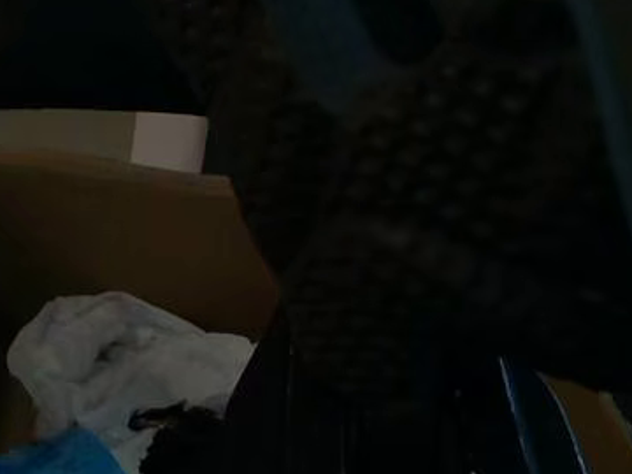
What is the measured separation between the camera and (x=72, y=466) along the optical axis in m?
0.430

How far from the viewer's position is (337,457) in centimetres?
6.8

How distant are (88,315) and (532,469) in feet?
1.646

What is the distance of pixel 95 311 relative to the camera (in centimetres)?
53.7

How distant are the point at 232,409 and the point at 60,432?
0.435 meters

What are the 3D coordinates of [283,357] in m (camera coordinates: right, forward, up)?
(-0.003, 0.078, -0.013)

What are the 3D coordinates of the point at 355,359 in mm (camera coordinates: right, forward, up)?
(4, 64, -11)

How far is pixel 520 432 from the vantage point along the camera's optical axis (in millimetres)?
68

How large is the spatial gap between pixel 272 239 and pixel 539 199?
0.023m

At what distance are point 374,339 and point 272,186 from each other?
1.6cm

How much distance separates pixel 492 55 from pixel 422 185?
11mm

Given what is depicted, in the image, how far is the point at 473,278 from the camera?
0.182 feet

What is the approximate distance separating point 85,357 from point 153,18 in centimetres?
47.0

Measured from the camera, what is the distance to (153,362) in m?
0.514

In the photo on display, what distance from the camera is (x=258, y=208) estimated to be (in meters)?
0.062

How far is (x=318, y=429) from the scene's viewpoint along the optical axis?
0.069 meters

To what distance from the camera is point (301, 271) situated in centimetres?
6.2

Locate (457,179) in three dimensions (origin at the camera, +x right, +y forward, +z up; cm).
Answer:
(1.0, 5.2, 0.4)
